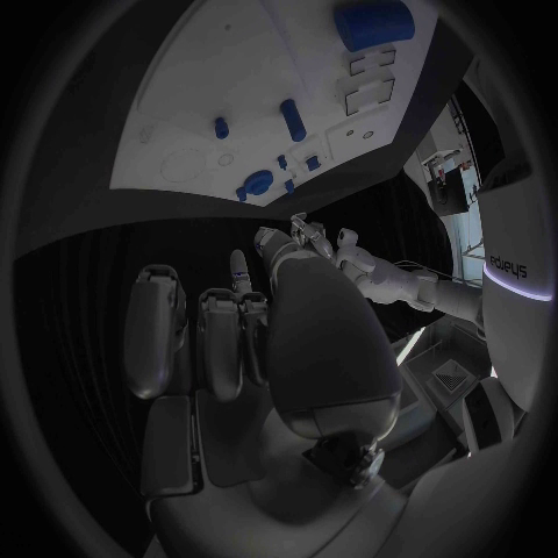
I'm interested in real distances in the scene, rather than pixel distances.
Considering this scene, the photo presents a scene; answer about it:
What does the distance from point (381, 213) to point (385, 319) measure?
70.7cm

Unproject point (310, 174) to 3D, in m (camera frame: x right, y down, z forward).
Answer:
(0.093, -0.216, 0.365)

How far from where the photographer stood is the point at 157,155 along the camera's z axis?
0.131 m

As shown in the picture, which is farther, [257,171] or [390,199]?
[390,199]

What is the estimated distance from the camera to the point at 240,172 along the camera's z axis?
25.2 centimetres

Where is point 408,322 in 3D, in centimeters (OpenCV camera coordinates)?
(117.0, 30.7, 105.2)

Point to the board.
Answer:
(231,94)

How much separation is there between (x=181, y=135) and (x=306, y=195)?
1.575 ft

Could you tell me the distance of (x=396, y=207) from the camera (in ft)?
3.466

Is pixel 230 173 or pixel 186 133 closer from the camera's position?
pixel 186 133

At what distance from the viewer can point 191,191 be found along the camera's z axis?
24.0cm

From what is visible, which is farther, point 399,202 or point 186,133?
point 399,202

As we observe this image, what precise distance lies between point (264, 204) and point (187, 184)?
281mm

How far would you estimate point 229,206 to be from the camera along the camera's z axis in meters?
0.387

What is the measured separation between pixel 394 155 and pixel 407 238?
3.521ft

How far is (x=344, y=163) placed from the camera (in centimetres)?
34.7

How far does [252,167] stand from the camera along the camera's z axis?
0.254 m

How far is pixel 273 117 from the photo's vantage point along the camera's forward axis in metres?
0.143
